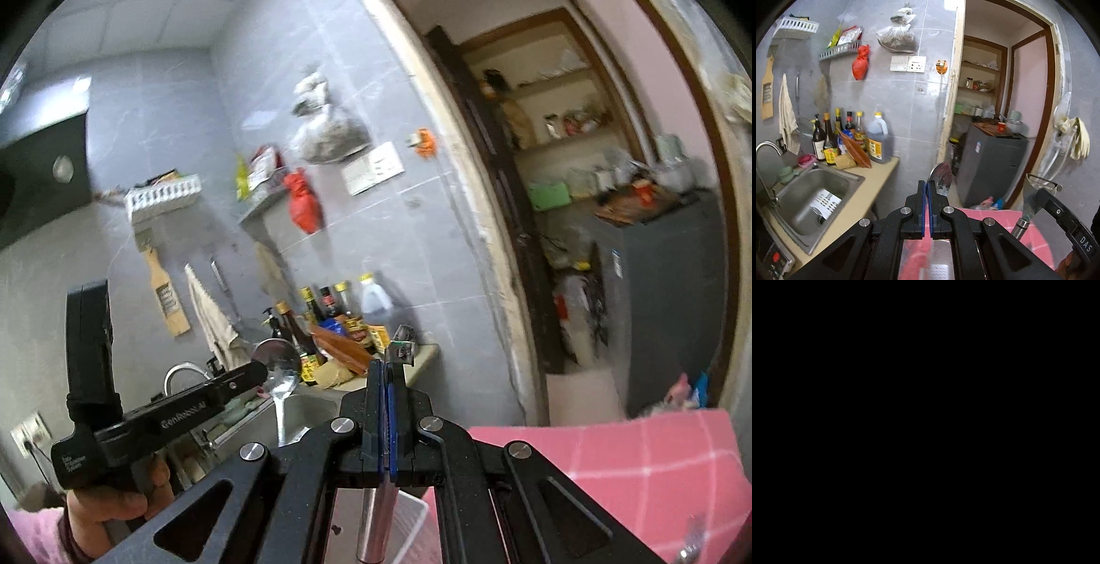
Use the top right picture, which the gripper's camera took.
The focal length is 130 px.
[request] Calculate the distance from the beige counter seen at [876, 183] to the grey cabinet seen at [992, 163].
Options: 26.6 inches | 54.5 inches | 38.1 inches
[reply] 38.1 inches
[request] Calculate the distance from the socket plate seen at [910, 63] to the white slotted insert seen at [825, 202].
Options: 43.5 inches | 13.8 inches | 29.7 inches | 20.2 inches
[reply] 29.7 inches
[request] Calculate the distance from point [828, 175] to point [983, 171].
Options: 90.6 inches | 45.6 inches
[reply] 45.6 inches
[request] Calculate the distance from point [817, 137] to point [825, 133].
Options: 19.4 inches | 5.3 inches | 2.8 inches | 10.1 inches
[reply] 2.8 inches
